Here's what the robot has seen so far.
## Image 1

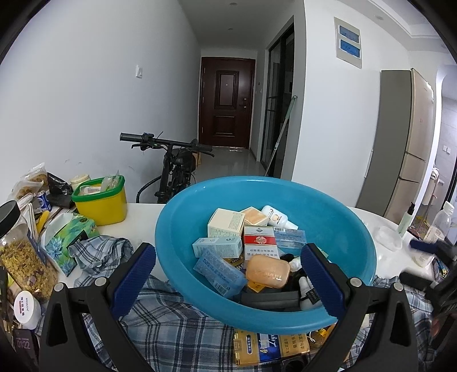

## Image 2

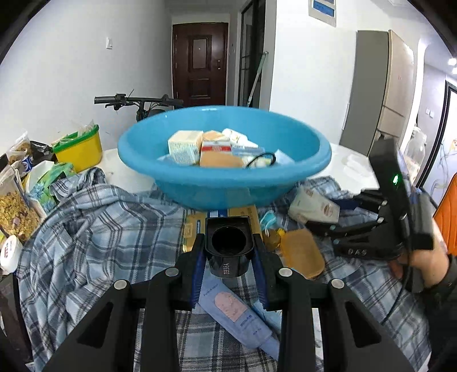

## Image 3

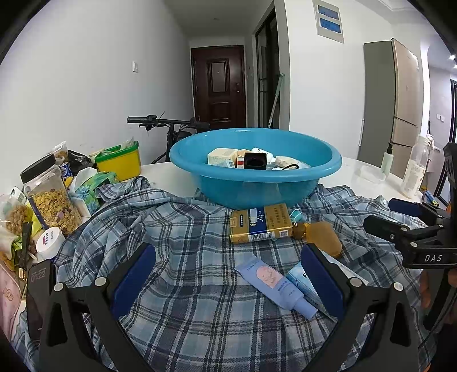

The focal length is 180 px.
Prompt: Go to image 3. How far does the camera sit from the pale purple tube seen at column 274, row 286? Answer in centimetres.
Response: About 16.8 cm

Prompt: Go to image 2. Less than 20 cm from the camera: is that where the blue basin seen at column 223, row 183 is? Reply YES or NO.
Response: YES

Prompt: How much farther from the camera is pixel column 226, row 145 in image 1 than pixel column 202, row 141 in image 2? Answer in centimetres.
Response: 369.6 cm

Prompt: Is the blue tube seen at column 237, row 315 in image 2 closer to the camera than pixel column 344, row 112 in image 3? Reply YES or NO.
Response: YES

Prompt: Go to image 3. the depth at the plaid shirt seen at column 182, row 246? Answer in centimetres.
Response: About 24.1 cm

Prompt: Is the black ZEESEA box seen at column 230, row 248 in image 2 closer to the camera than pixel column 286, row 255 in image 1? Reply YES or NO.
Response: YES

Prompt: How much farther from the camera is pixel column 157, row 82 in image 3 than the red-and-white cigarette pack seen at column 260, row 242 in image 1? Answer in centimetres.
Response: 116.4 cm

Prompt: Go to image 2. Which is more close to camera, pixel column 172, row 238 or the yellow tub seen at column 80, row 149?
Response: Pixel column 172, row 238

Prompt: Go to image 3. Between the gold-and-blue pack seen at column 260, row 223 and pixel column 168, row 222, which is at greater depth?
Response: Pixel column 168, row 222

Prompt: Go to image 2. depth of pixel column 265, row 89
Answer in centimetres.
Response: About 138.9 cm

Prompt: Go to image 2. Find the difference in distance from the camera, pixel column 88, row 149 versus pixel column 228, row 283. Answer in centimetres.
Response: About 15.0 cm

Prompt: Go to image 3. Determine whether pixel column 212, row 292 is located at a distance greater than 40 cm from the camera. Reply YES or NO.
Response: NO

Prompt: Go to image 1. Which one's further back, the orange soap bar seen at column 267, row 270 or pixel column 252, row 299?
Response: The orange soap bar seen at column 267, row 270

